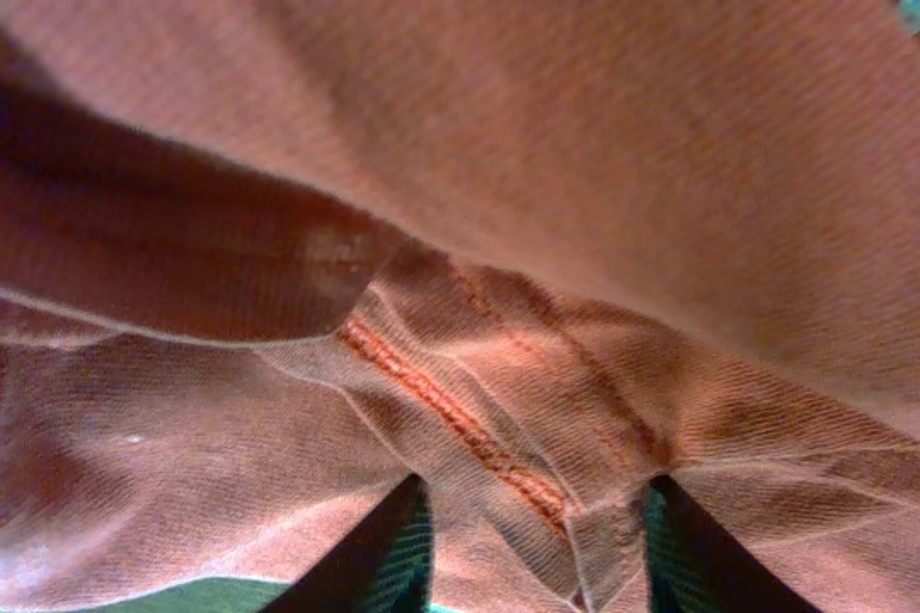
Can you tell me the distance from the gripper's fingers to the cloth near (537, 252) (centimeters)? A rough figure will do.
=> ~6 cm
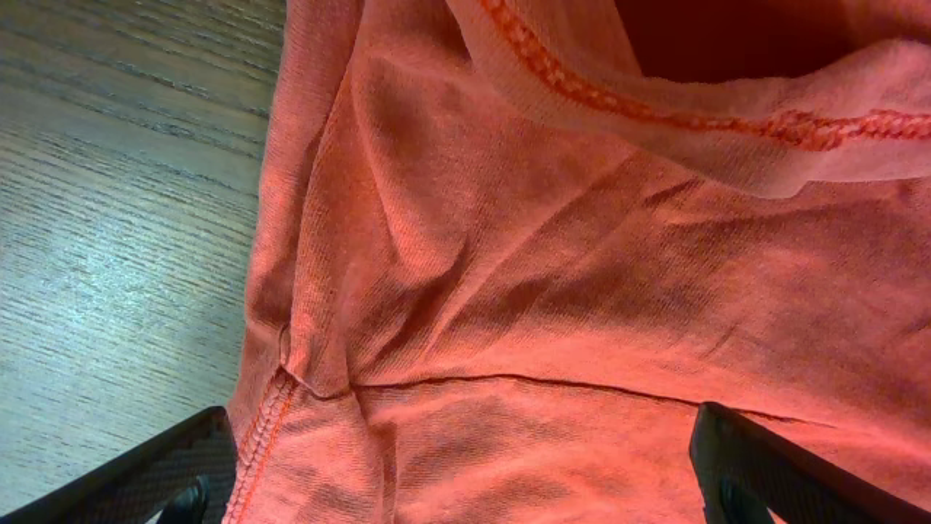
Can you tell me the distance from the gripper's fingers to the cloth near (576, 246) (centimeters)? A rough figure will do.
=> ~5 cm
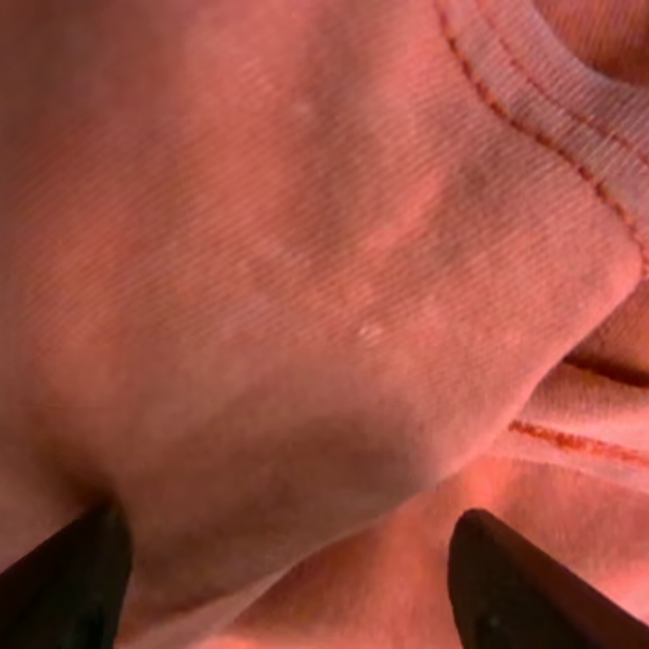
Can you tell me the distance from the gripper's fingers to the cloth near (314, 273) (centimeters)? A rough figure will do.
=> ~5 cm
